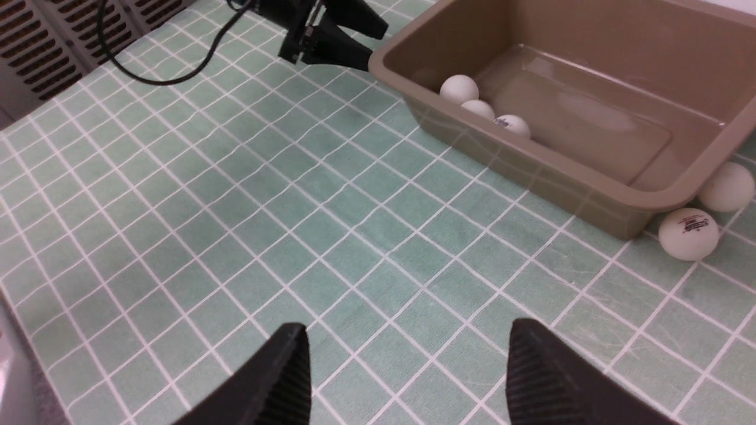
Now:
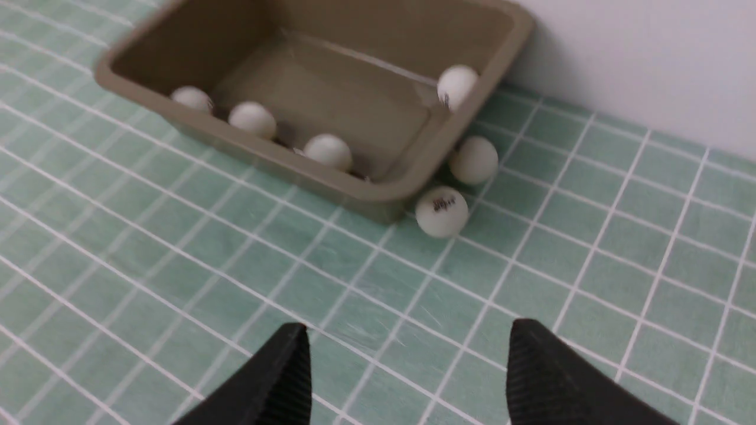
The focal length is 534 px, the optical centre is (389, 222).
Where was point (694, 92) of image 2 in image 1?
out of view
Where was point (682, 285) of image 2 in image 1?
out of view
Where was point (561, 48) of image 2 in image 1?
hidden
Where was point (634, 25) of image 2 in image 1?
out of view
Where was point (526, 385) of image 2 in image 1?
on the gripper
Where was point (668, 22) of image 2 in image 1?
out of view
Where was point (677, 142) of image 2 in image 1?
out of view
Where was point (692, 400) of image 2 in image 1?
out of view
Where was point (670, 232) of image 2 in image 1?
out of view
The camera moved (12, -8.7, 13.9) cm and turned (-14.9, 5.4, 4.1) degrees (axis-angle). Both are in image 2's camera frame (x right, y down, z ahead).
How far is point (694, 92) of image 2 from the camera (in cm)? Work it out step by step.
Same point in image 1: out of view, so can't triangulate
Depth by eye ≈ 33.3 cm
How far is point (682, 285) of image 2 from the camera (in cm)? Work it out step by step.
Same point in image 1: out of view, so can't triangulate
Depth by eye ≈ 29.0 cm
